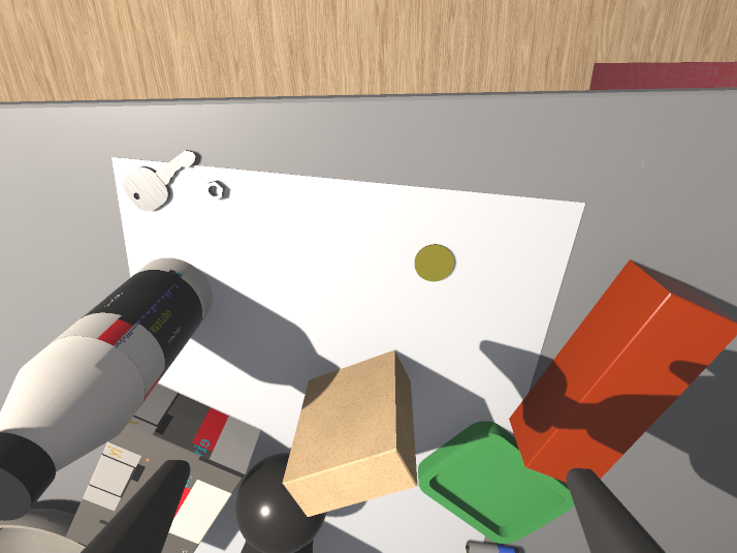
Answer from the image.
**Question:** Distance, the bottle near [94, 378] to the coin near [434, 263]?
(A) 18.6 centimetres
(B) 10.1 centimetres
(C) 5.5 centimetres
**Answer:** A

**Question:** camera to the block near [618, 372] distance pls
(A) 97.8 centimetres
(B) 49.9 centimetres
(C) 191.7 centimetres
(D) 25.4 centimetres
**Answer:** D

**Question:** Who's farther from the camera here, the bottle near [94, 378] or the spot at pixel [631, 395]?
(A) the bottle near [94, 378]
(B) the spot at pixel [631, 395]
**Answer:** B

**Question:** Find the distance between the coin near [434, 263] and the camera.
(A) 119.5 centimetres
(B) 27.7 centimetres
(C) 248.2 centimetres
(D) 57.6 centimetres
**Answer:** B

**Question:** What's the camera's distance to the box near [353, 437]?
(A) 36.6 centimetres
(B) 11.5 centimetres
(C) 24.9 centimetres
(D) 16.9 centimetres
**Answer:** C

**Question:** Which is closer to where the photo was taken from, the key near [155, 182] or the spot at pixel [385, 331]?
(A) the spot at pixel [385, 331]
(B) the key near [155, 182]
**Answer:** B

